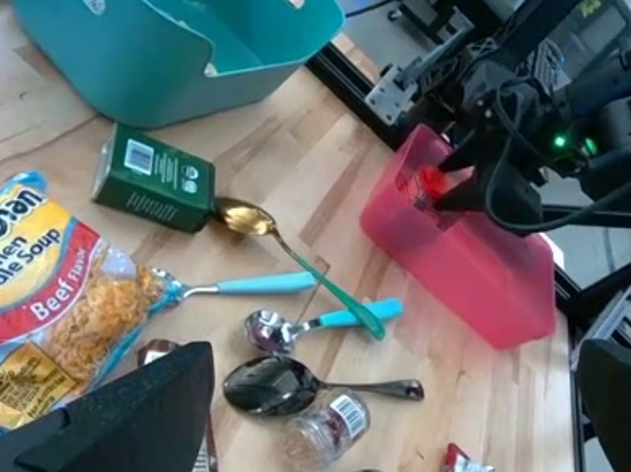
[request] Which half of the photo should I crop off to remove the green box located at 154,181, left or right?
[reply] Left.
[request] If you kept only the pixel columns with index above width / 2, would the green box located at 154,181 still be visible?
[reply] No.
